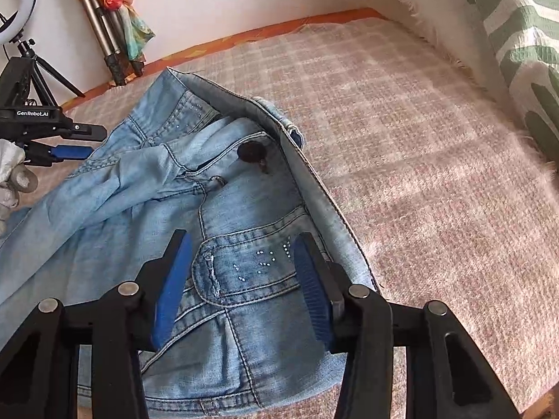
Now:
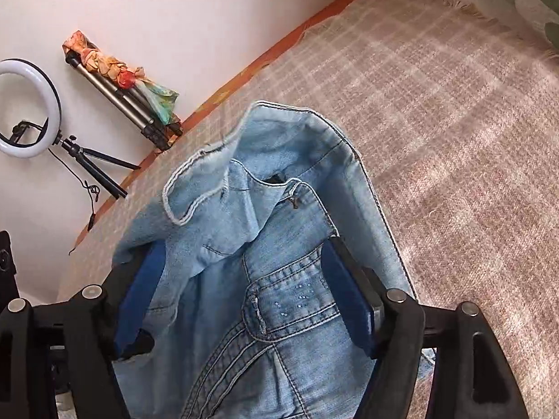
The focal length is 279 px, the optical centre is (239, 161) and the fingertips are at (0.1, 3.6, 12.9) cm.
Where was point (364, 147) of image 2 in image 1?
[344, 143]
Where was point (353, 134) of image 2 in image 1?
[335, 129]
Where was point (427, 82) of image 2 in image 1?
[414, 111]
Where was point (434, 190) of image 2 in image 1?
[405, 200]
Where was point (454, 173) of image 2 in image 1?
[424, 191]
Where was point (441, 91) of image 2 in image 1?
[425, 123]
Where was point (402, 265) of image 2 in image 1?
[364, 258]
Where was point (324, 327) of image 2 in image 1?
[283, 298]
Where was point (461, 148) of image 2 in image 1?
[435, 173]
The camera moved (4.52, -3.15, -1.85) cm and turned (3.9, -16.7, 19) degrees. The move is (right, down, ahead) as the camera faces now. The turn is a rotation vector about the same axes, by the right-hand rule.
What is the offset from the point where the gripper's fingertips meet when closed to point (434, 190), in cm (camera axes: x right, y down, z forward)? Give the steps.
Same point in image 1: (405, 200)
Lens distortion: noticeable, but triangulation still works here
Without the rotation = (405, 200) rotated by (-3.9, 16.7, -19) degrees = (552, 144)
Parallax in x = 552 - 434 = 118 px
Pixels from centre = 552 - 239 = 313 px
Depth = (focal length * move right - pixels from centre * move ahead) / parallax = (279 * 4.52 - 313 * (-1.85)) / 118 = (1261.08 - (-579.05)) / 118 = 1840.13 / 118 = 15.6 cm
Right of the camera: about 13.3 cm
Down from the camera: about 2.0 cm
From the fingertips = (right, down, depth) - fingertips = (13.3, 2.0, 15.6) - (0.1, 3.6, 12.9) = (13.2, -1.6, 2.7) cm
Between the fingers? no
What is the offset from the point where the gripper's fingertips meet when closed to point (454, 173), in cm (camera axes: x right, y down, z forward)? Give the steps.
Same point in image 1: (424, 191)
Lens distortion: noticeable, but triangulation still works here
Without the rotation = (424, 191) rotated by (-3.9, 16.7, -19) degrees = (577, 125)
Parallax in x = 577 - 454 = 123 px
Pixels from centre = 577 - 239 = 338 px
Depth = (focal length * move right - pixels from centre * move ahead) / parallax = (279 * 4.52 - 338 * (-1.85)) / 123 = (1261.08 - (-625.3)) / 123 = 1886.38 / 123 = 15.3 cm
Right of the camera: about 15.1 cm
Down from the camera: about 0.8 cm
From the fingertips = (right, down, depth) - fingertips = (15.1, 0.8, 15.3) - (0.1, 3.6, 12.9) = (15.0, -2.8, 2.4) cm
Between the fingers? no
